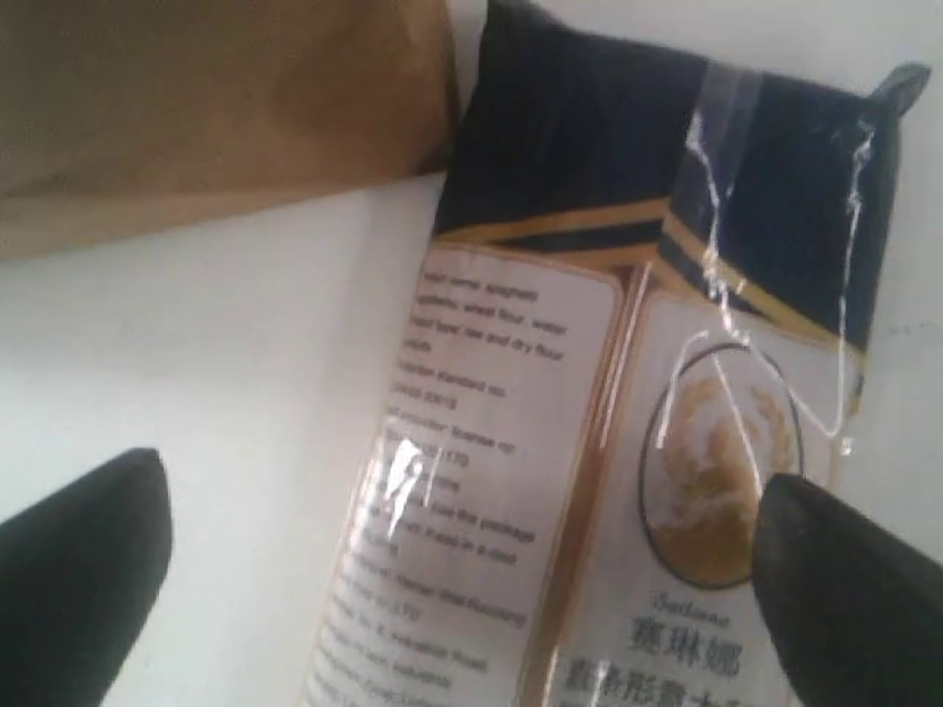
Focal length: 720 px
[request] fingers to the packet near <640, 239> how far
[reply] It measures 5.7 centimetres.
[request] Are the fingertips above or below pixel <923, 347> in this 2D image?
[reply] In the 2D image, the fingertips are below pixel <923, 347>.
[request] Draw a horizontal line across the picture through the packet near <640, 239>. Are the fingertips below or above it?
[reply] The fingertips appear below the packet near <640, 239> in the picture.
